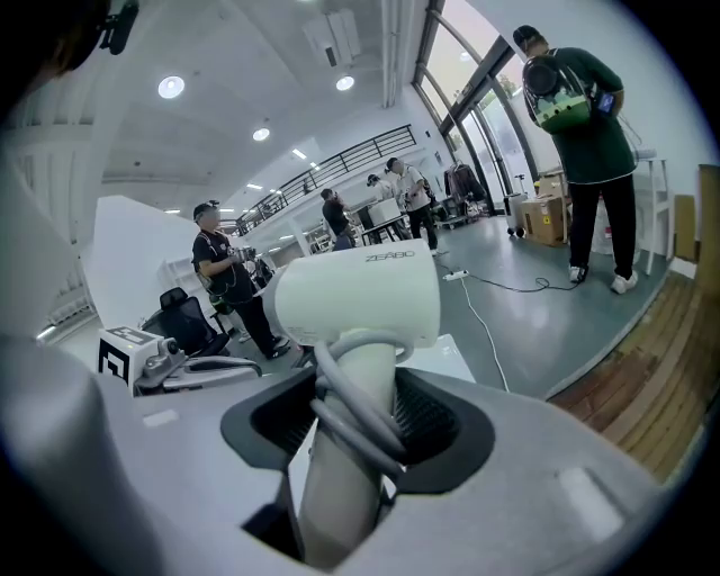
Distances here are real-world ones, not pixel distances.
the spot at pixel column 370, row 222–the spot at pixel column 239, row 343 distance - 3.2 m.
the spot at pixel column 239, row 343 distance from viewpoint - 2.4 m.
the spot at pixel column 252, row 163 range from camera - 5.0 m.
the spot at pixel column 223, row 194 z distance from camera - 5.6 m.
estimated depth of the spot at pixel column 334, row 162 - 5.0 m.
